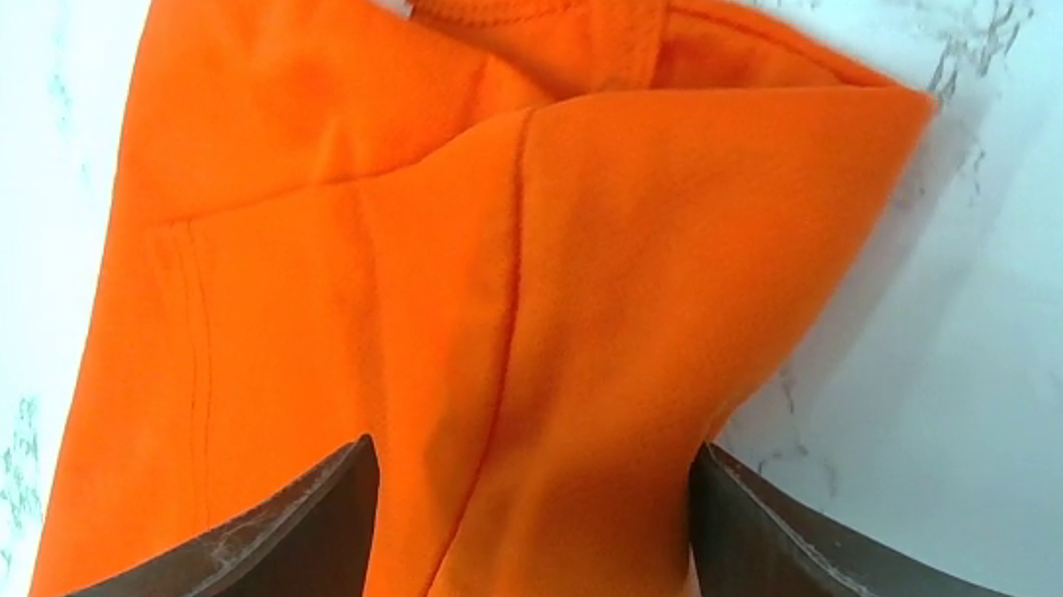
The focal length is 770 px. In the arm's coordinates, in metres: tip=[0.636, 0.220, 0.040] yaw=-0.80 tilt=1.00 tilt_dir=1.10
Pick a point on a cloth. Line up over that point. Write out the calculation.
Cloth: pixel (509, 233)
Spot straight below the gripper: (528, 460)
Error right in the image ≈ 0.000 m
Error up in the image ≈ 0.043 m
Image right, in the arm's axes = (cos(yaw), sin(yaw)) = (cos(-0.80), sin(-0.80)) = (0.697, -0.717)
Image up, in the arm's axes = (-sin(yaw), cos(yaw)) = (0.717, 0.697)
Move = error right × image right + error up × image up = 0.000 × (0.697, -0.717) + 0.043 × (0.717, 0.697) = (0.031, 0.030) m
Goal = tip + move = (0.636, 0.220) + (0.031, 0.030) = (0.667, 0.250) m
Length of the move = √(0.031² + 0.030²) = 0.043 m
Already lined up (within 0.02 m)? 0.043 ≥ 0.02, so no
